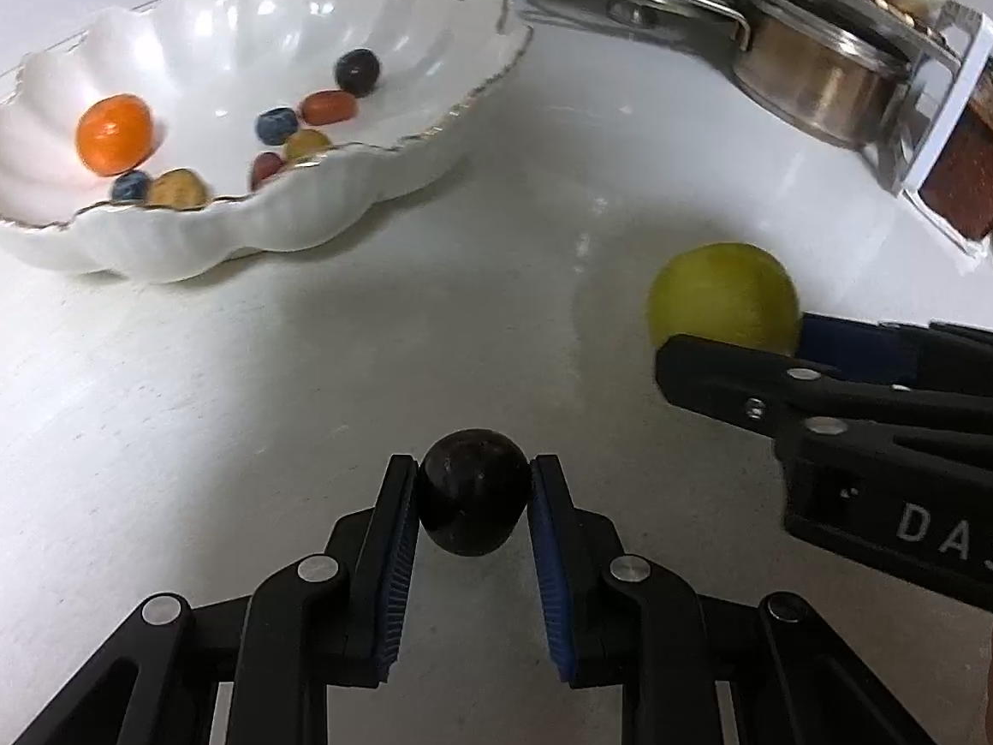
<question>Up or down: where is the dark plum in the image relative to the white scalloped bowl @ 324,220?
A) up
B) down</question>
<answer>B) down</answer>
<question>With the wrist camera held in place, toward which side should the white scalloped bowl @ 324,220 be moved to centre it horizontally in the image?
A) left
B) right</question>
<answer>B) right</answer>
<question>The dark plum is fixed in place; which horizontal direction should the white scalloped bowl @ 324,220 be shifted to reach it?
A) right
B) left</question>
<answer>A) right</answer>
<question>Is the dark plum less wide than 4.2 centimetres?
A) No
B) Yes</question>
<answer>B) Yes</answer>
<question>With respect to the camera, is the dark plum moved farther or closer when it's brought to the white scalloped bowl @ 324,220?
A) farther
B) closer</question>
<answer>A) farther</answer>
